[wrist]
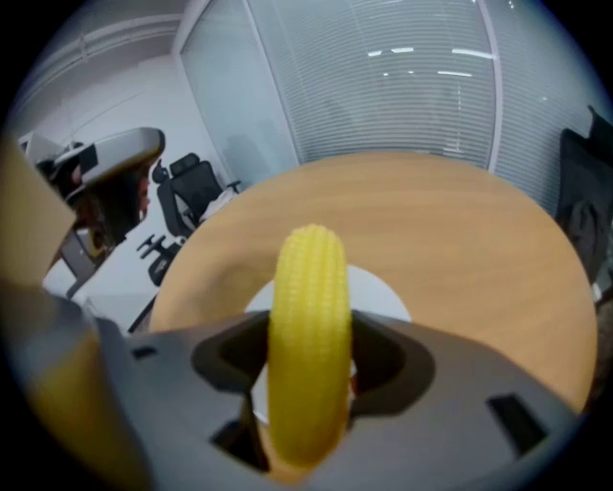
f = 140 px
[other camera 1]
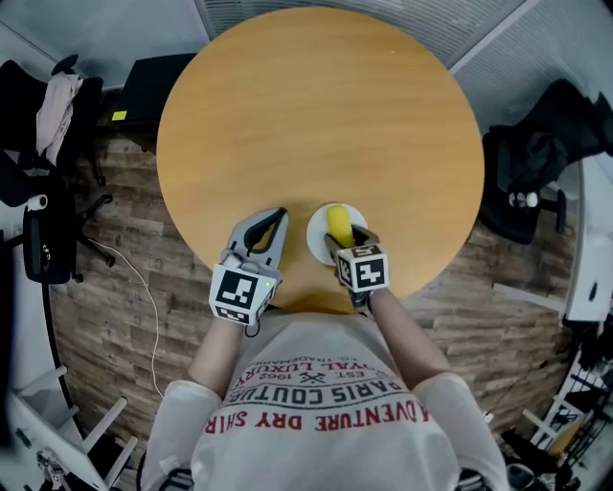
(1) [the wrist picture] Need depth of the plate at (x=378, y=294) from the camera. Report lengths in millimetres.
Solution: 115 millimetres
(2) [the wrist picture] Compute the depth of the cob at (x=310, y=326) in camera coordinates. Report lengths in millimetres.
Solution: 71 millimetres
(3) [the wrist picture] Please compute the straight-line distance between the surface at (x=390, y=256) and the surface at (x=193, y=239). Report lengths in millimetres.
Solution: 481 millimetres
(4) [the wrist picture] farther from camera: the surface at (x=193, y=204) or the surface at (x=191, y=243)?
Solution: The surface at (x=193, y=204)
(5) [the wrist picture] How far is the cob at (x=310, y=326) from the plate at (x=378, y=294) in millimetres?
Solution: 75 millimetres
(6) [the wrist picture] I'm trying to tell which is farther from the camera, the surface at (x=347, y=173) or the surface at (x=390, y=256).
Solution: The surface at (x=347, y=173)
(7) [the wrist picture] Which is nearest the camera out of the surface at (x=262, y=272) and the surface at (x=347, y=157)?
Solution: The surface at (x=262, y=272)
